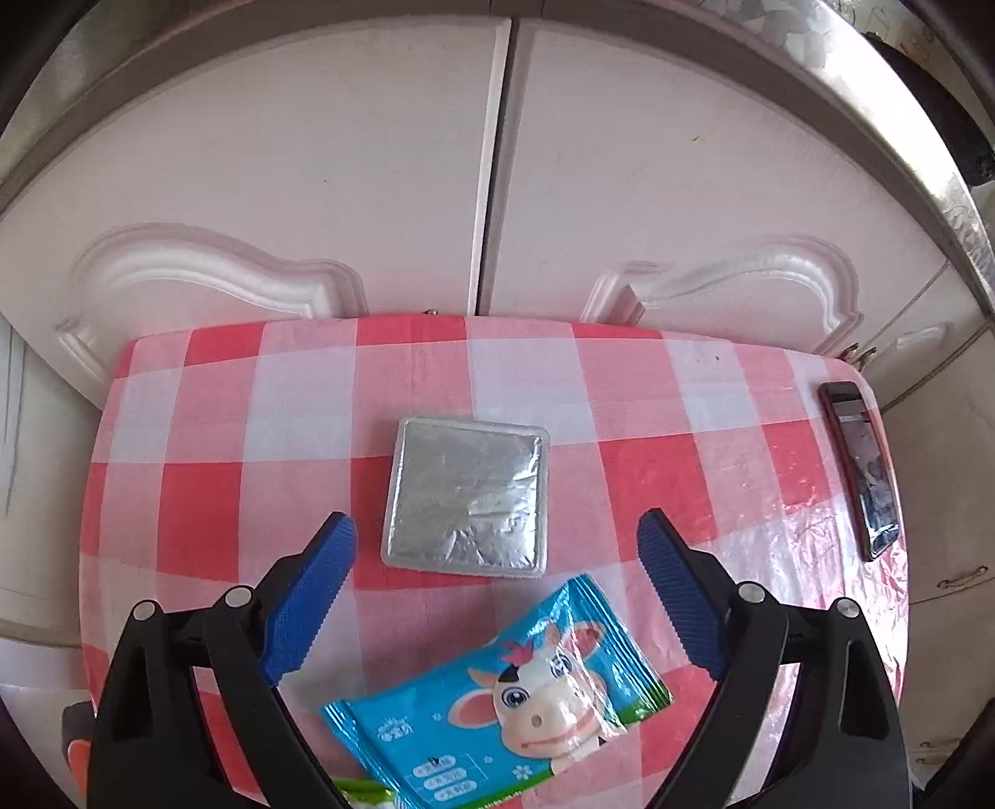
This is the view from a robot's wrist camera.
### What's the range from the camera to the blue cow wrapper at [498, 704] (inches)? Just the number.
4.2

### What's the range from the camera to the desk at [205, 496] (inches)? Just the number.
5.5

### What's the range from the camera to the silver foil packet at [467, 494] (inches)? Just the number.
5.8

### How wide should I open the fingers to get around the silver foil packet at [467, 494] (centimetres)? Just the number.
6.4

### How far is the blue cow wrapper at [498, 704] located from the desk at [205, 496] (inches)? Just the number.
6.2

